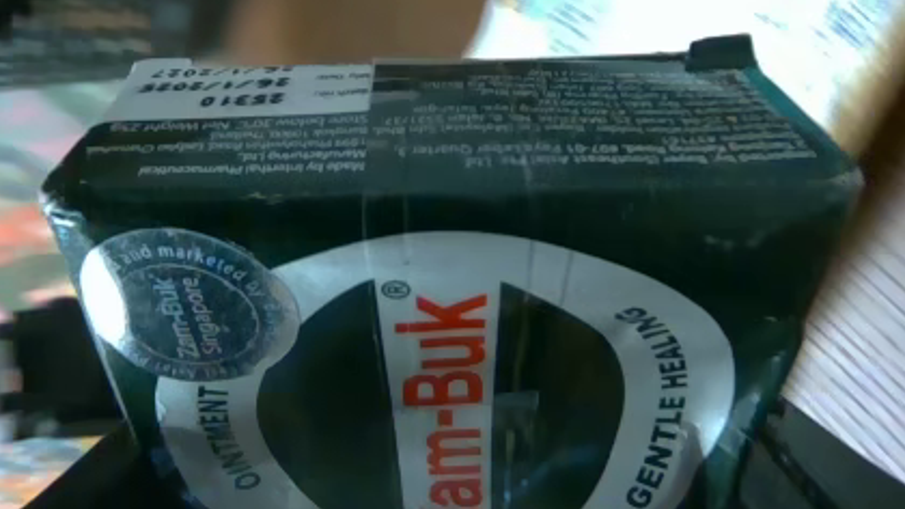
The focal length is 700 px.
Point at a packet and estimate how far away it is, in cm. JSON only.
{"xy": [449, 274], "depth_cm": 6.1}
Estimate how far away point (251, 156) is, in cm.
6.3
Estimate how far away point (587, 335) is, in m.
0.063
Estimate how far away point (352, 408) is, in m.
0.068
